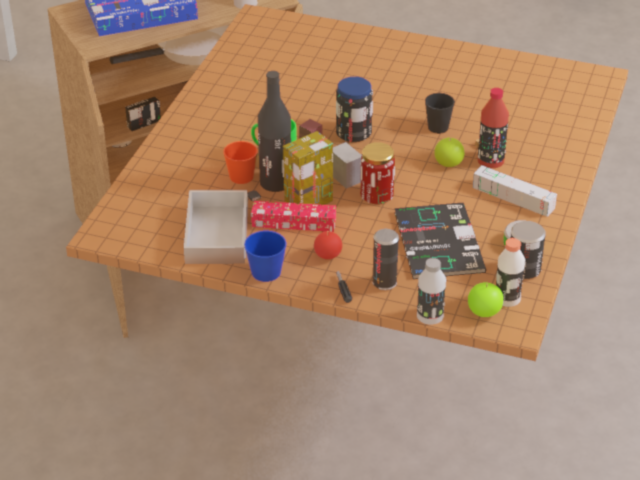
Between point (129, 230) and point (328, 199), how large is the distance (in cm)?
46.0

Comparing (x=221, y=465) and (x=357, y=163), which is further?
(x=221, y=465)

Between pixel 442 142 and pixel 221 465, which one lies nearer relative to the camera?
pixel 442 142

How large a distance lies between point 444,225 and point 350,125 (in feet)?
1.29

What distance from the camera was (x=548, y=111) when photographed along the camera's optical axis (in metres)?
3.70

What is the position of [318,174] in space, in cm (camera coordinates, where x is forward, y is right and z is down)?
(333.9, -0.3, -14.8)

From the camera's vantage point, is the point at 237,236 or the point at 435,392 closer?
the point at 237,236

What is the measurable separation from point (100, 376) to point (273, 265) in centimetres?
120.1

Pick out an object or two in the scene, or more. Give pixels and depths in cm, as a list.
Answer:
- bottle (273, 135): 334.5 cm
- jar (377, 173): 334.6 cm

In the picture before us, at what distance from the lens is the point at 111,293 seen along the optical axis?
4.47 m

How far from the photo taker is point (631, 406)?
4095 millimetres

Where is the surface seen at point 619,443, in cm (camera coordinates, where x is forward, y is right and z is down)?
(398.9, 80.8, 54.9)

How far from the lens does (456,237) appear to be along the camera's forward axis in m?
3.30

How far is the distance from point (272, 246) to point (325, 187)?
9.28 inches

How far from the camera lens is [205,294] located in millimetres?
4463

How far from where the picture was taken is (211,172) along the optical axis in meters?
3.51

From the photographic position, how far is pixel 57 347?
168.78 inches

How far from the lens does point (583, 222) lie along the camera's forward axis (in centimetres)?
472.5
